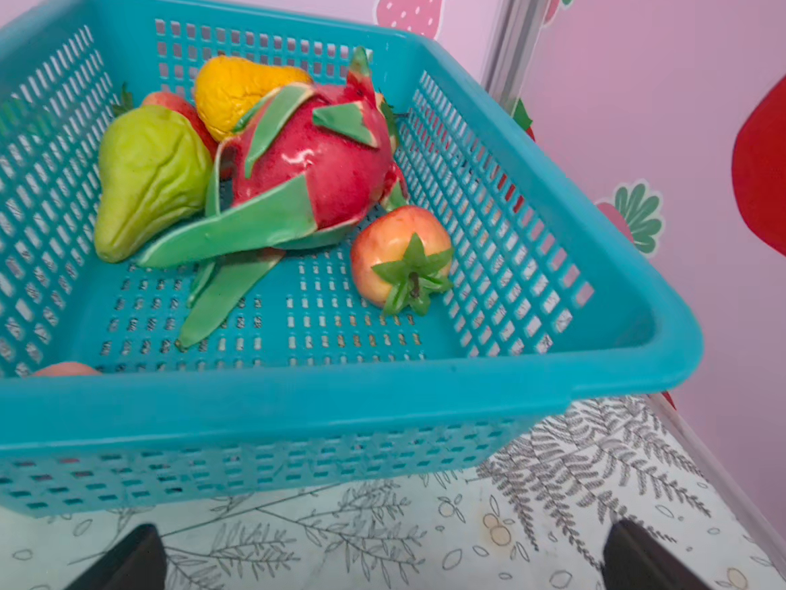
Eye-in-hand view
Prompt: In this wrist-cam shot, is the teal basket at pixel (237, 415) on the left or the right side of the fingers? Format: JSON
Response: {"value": "left"}

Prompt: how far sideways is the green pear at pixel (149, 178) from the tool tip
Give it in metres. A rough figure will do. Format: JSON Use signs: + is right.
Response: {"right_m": -0.13}

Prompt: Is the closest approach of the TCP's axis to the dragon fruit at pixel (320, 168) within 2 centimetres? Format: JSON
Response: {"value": false}

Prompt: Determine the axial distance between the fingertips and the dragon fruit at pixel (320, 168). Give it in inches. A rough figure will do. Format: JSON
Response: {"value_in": 8}

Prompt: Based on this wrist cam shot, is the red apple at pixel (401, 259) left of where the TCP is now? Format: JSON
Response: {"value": false}

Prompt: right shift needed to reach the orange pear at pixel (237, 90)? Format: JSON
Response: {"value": false}

